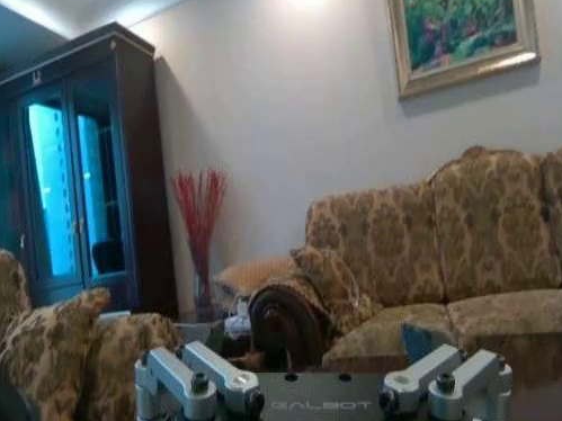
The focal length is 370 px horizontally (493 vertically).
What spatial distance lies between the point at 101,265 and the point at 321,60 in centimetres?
185.4

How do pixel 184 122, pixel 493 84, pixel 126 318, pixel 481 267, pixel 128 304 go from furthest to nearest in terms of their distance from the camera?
pixel 184 122, pixel 128 304, pixel 493 84, pixel 481 267, pixel 126 318

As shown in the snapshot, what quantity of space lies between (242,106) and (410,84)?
1.15 meters

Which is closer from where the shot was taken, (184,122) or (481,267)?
(481,267)

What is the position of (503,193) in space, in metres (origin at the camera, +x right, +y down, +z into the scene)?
(1.139, -0.068, 1.828)

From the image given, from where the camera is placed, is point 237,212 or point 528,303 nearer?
point 528,303

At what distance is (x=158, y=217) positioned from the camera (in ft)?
8.99

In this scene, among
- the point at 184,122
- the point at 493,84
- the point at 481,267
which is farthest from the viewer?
the point at 184,122

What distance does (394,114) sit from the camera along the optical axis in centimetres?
229.7

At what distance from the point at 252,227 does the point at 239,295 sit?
0.69 meters

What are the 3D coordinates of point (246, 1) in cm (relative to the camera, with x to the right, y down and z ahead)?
(-24.9, -113.5, 265.3)

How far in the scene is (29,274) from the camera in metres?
2.79

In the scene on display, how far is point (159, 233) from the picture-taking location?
2.74 metres

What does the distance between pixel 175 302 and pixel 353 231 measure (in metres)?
1.50

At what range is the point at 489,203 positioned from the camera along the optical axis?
184.4 cm

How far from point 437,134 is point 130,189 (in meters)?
2.01

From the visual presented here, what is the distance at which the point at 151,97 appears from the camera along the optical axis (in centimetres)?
279.5

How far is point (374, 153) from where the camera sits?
2333 millimetres

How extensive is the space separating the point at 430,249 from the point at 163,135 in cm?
204.8

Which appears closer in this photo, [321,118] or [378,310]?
[378,310]

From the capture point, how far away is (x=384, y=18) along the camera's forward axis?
2.32 meters

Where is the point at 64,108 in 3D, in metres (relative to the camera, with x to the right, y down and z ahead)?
(-1.588, -0.564, 2.725)

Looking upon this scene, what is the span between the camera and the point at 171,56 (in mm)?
2867
